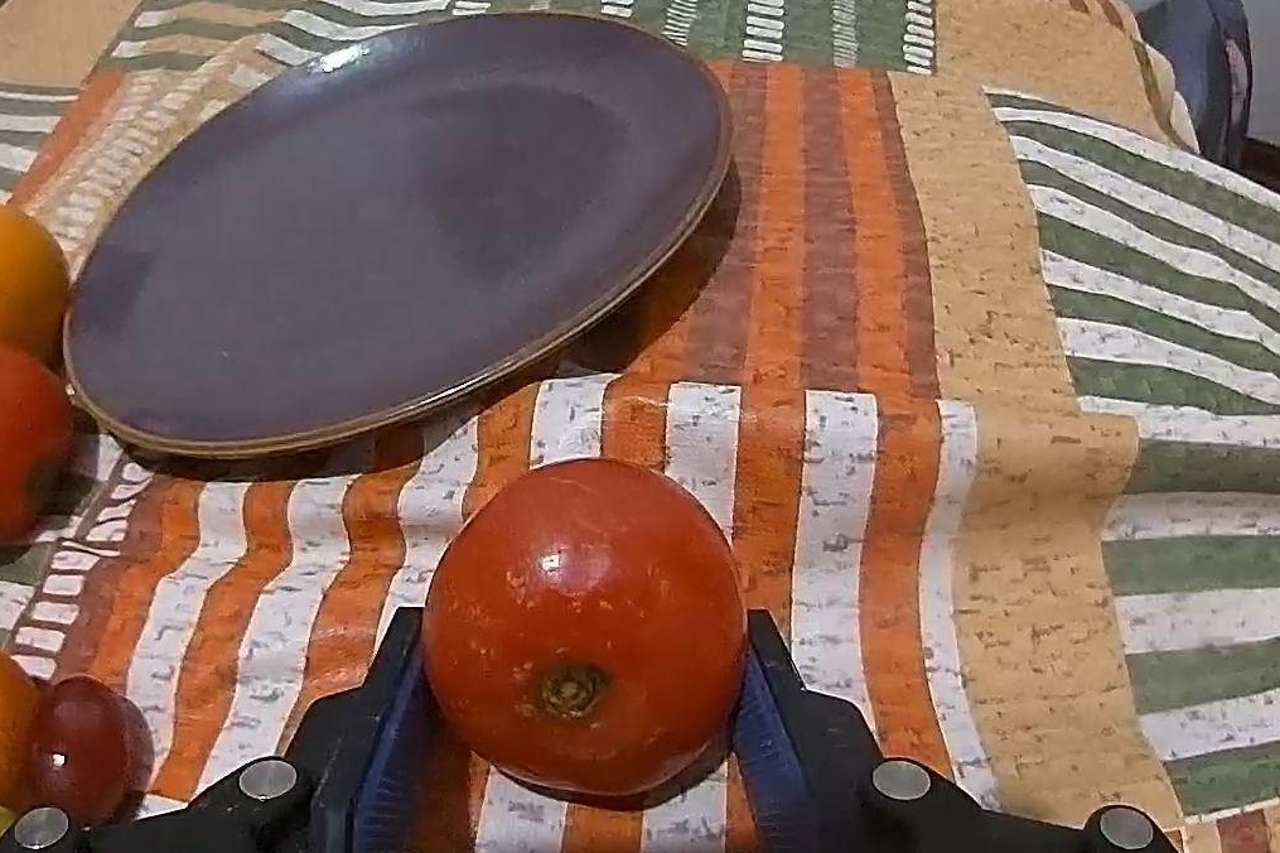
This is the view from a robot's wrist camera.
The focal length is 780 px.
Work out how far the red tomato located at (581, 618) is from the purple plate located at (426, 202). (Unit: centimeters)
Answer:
15.1 centimeters
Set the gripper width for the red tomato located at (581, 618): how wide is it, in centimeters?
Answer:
4.2 centimeters
